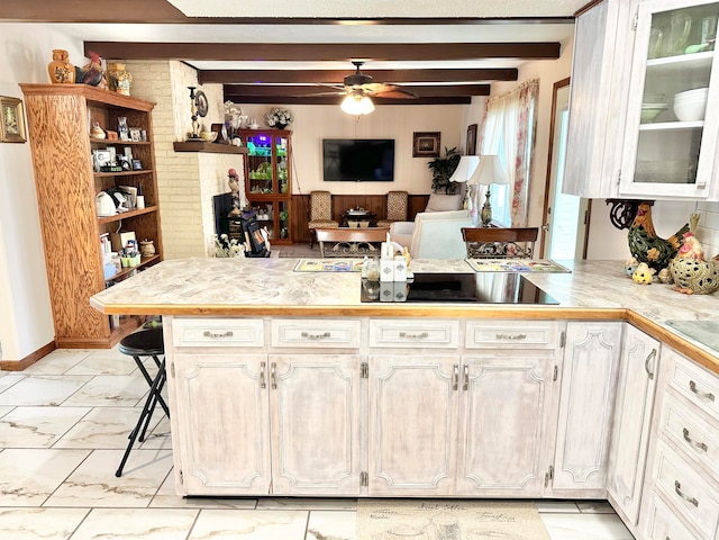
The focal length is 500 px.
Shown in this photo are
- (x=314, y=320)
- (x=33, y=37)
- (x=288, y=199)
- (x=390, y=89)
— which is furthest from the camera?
(x=288, y=199)

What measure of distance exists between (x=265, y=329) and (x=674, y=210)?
212 centimetres

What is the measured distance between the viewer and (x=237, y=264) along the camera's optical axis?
106 inches

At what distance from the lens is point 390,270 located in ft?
7.15

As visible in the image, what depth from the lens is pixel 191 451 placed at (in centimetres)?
209

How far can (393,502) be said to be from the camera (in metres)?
2.19

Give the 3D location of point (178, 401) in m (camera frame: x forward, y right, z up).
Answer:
(2.04, -0.74, -0.54)

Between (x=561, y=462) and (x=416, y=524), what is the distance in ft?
2.15

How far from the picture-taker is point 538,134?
4.86m

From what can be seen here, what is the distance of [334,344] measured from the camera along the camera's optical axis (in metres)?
1.98

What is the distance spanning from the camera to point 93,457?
8.32 feet

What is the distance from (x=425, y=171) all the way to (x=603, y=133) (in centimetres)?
679

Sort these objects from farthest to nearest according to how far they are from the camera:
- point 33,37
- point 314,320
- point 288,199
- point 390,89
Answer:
1. point 288,199
2. point 390,89
3. point 33,37
4. point 314,320

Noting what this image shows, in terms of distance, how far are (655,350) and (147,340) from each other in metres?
2.15

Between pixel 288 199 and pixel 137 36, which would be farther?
pixel 288 199

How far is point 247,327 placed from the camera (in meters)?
1.96

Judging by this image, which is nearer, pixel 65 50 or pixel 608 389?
pixel 608 389

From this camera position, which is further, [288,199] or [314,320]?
[288,199]

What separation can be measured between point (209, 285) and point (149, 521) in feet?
3.33

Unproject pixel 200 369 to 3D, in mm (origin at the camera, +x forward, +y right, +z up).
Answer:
(2012, -640, -400)

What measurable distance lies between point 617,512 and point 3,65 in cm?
440

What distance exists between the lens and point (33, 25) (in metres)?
3.62

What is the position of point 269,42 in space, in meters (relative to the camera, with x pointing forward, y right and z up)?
(4.48, -0.81, 2.04)
